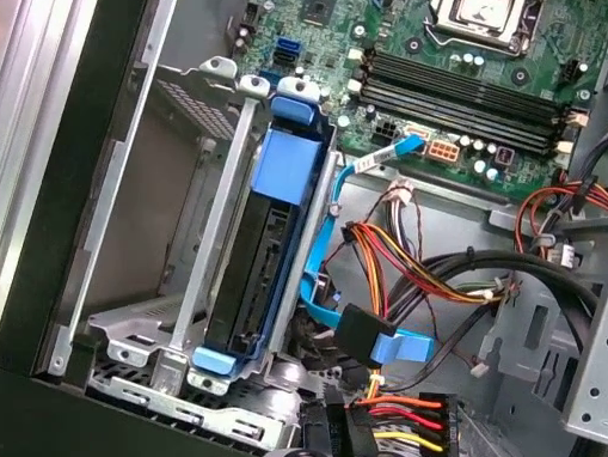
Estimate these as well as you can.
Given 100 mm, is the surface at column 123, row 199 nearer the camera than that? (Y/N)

N

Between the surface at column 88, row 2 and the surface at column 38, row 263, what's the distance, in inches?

roughly 10.9 in

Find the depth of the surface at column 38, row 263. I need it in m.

roughly 0.180 m

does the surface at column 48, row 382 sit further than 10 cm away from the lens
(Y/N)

Y

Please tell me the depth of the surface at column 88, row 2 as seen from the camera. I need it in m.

roughly 0.370 m

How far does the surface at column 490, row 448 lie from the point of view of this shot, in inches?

roughly 9.2 in

